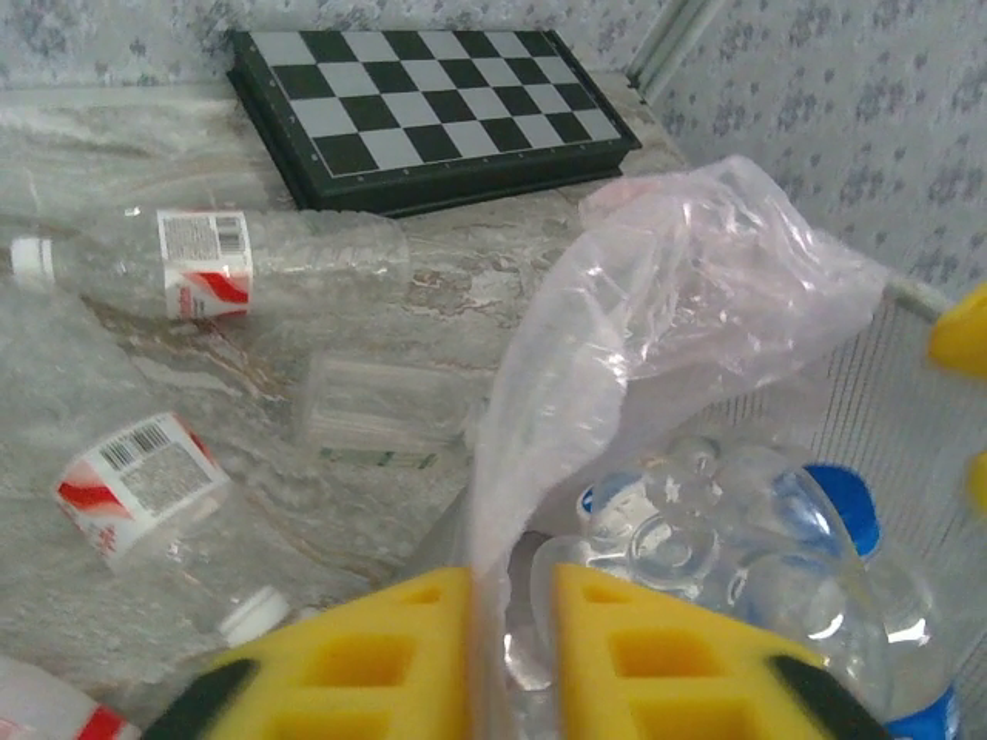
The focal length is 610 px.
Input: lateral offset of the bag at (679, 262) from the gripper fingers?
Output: Right 0.040 m
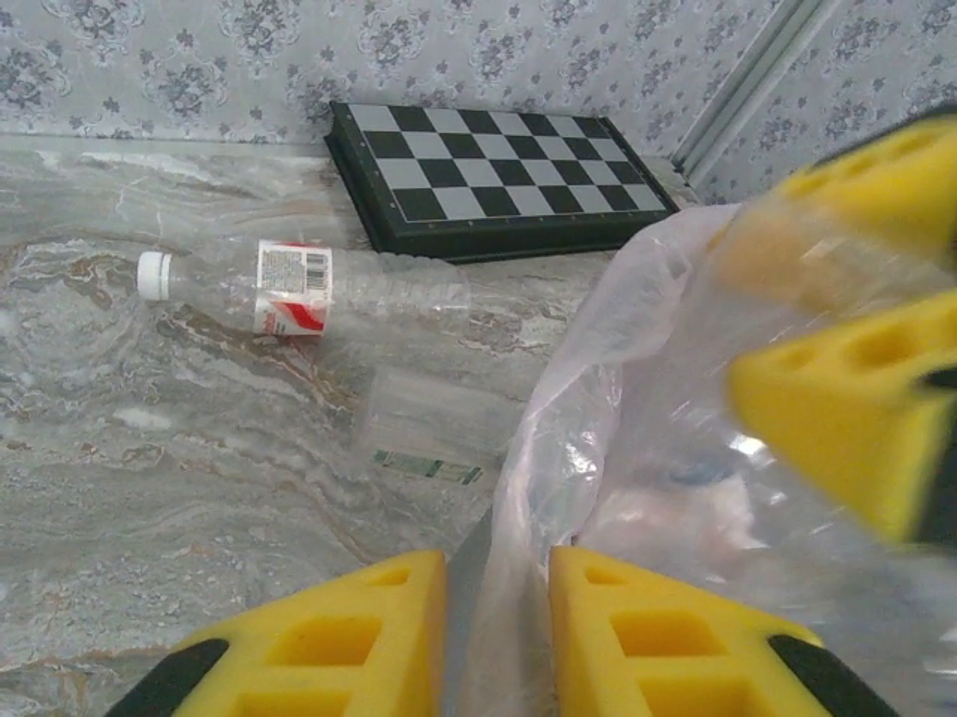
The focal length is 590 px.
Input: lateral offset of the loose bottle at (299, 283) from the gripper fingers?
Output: Left 0.129 m
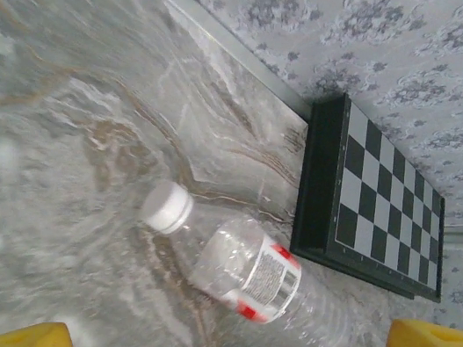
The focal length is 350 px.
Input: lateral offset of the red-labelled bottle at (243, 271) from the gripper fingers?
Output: Right 0.012 m
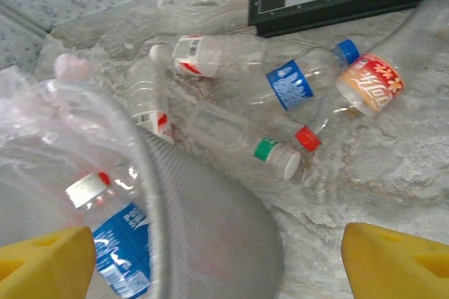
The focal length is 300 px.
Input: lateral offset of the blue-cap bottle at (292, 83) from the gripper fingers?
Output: Right 0.096 m
